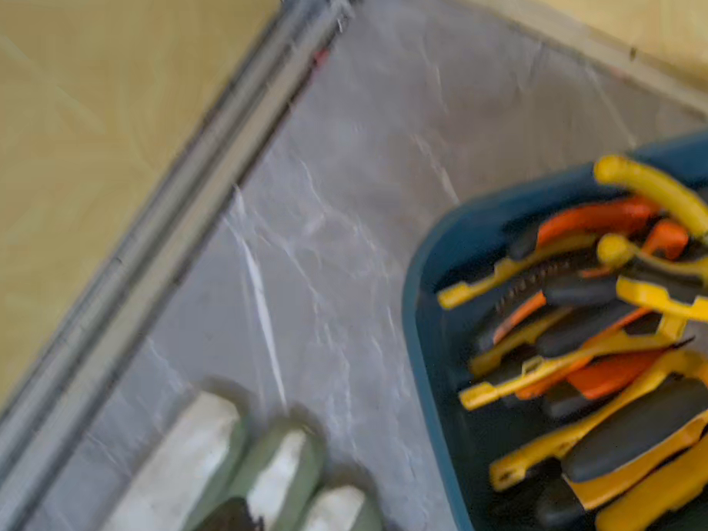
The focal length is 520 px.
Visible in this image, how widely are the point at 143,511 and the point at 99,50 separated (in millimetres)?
205

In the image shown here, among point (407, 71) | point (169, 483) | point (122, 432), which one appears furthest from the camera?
point (407, 71)

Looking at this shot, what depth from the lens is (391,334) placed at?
0.287 meters

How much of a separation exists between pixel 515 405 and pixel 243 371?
143 millimetres

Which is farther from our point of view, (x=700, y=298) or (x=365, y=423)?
(x=365, y=423)

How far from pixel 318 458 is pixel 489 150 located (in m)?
0.186

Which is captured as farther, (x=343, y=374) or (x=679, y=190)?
(x=343, y=374)

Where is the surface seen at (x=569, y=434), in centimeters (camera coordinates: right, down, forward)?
(10.7, 7.8, 24.1)

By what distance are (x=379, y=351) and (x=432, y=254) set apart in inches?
2.59

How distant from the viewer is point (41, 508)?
0.950 feet

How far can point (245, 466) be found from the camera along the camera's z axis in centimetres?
27.2

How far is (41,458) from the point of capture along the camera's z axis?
0.295 m

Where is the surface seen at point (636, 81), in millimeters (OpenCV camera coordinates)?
(189, -116, 307)

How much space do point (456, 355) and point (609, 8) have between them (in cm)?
24.0

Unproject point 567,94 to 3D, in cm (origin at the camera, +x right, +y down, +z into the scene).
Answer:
(13.9, -10.5, 30.9)

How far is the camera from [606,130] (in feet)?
0.985

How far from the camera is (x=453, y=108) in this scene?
0.316 metres

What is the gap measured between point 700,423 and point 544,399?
7.8 cm

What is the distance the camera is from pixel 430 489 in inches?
10.45

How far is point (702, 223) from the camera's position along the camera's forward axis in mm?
228

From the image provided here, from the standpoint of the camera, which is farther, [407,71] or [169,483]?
[407,71]

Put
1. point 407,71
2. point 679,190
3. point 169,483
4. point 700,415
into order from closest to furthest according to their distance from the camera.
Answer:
point 700,415, point 679,190, point 169,483, point 407,71

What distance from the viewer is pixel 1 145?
0.270 metres
